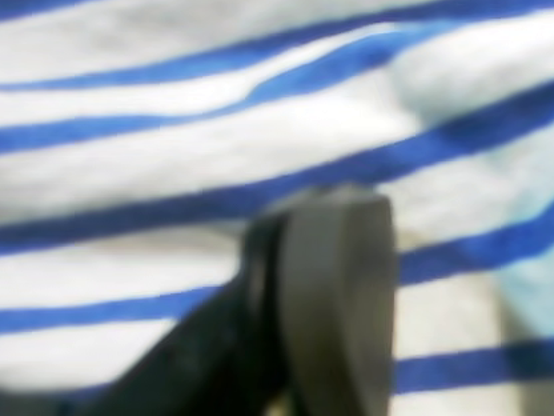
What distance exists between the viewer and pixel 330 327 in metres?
0.09

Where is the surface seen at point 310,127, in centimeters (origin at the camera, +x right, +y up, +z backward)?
(0.7, 1.4, -13.7)

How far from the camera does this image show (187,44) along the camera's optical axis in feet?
0.52

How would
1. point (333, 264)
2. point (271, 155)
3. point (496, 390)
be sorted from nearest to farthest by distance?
point (333, 264) < point (496, 390) < point (271, 155)

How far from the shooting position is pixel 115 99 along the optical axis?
0.527ft

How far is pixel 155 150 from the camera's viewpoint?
0.15m

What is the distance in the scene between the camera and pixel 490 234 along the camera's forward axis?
0.11 meters

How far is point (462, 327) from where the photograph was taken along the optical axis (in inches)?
4.51

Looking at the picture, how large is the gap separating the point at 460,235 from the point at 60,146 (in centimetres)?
7.8

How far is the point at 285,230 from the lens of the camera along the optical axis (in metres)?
0.09

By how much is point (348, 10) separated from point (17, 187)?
70 mm

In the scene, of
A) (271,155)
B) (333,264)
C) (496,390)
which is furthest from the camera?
(271,155)

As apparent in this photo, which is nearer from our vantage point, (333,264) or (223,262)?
(333,264)

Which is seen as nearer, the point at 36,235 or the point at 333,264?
the point at 333,264

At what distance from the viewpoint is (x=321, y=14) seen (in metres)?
0.14

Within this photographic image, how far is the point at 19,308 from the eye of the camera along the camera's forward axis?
0.15 meters

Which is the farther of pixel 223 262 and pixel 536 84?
pixel 223 262

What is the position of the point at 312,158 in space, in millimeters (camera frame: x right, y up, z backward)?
(7, 9, -136)

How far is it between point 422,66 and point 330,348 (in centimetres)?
6.2

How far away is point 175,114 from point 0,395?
63mm

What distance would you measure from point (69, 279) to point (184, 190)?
0.095ft

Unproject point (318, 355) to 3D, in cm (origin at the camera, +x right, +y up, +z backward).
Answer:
(0.5, -1.7, -8.8)
